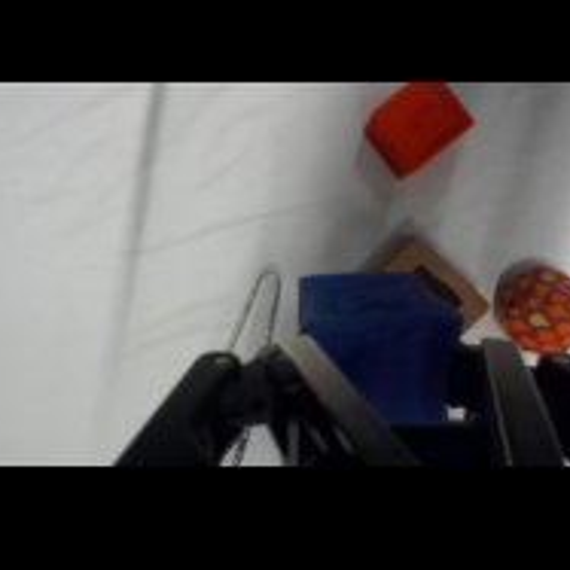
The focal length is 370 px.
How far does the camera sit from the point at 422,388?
12.9 cm

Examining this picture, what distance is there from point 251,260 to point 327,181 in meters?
0.10

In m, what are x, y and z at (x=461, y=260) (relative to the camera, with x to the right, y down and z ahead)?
(0.160, -0.022, 0.330)

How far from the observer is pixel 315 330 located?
12.7 cm

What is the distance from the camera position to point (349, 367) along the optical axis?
5.05 inches

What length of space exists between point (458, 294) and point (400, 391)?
198mm

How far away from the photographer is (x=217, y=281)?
1.144 ft

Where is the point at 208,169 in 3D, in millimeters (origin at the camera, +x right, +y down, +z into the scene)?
(-69, -106, 336)

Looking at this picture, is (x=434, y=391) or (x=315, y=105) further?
(x=315, y=105)

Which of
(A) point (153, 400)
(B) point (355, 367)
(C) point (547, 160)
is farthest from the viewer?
(A) point (153, 400)

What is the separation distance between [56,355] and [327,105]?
0.35 m

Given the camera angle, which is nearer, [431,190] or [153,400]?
[431,190]

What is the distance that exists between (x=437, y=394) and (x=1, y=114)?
1.401 ft

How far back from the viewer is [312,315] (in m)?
0.13

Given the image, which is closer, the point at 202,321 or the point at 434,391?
the point at 434,391

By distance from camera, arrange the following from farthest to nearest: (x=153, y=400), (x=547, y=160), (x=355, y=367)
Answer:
(x=153, y=400)
(x=547, y=160)
(x=355, y=367)

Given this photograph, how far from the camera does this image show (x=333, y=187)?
0.33m

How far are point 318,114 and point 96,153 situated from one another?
0.677 feet

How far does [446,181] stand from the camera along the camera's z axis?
0.32 metres

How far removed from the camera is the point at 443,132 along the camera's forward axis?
0.891 ft

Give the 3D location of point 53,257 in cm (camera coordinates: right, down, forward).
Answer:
(-22.1, -2.6, 35.7)

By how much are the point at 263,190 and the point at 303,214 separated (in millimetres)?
42

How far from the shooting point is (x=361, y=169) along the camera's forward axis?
0.33 meters
